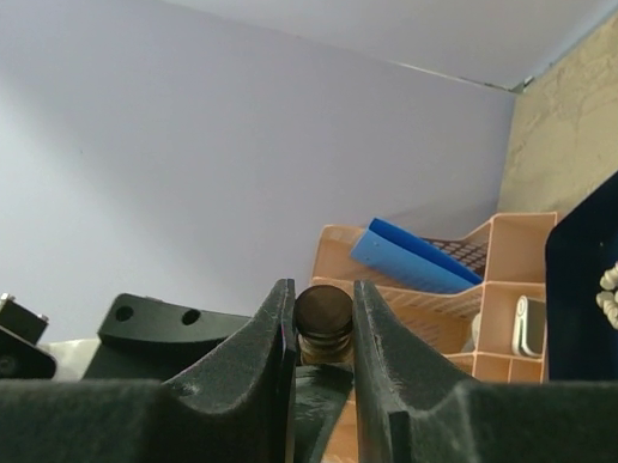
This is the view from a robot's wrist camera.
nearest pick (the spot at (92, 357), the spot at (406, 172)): the spot at (92, 357)
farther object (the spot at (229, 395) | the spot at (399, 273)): the spot at (399, 273)
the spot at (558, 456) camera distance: 3.0 cm
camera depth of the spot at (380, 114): 89.7 cm
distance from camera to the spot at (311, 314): 12.9 cm
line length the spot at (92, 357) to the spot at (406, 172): 72.4 cm
